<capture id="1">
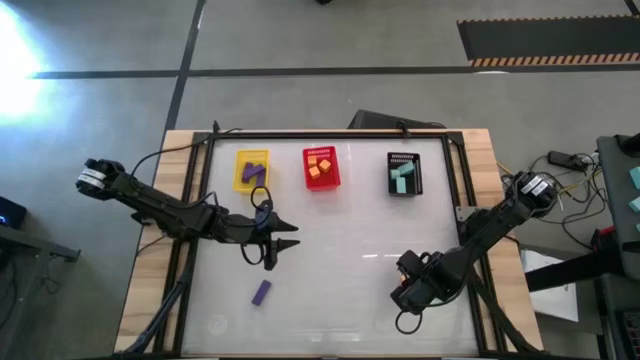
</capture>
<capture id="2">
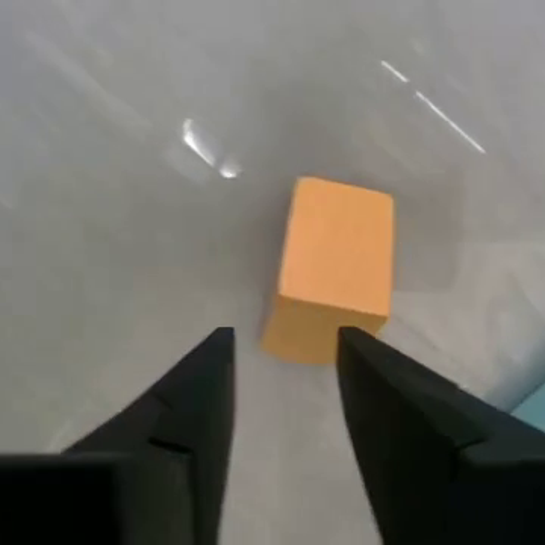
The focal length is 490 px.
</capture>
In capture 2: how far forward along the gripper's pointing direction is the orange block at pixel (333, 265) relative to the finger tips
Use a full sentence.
The forward offset of the orange block at pixel (333, 265) from the gripper's fingertips along the gripper's axis is 2.8cm.
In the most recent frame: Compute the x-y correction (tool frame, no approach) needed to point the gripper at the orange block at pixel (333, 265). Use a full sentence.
The lateral and vertical move bringing the gripper in line with the orange block at pixel (333, 265) is 1.1cm to the right and 1.1cm up.
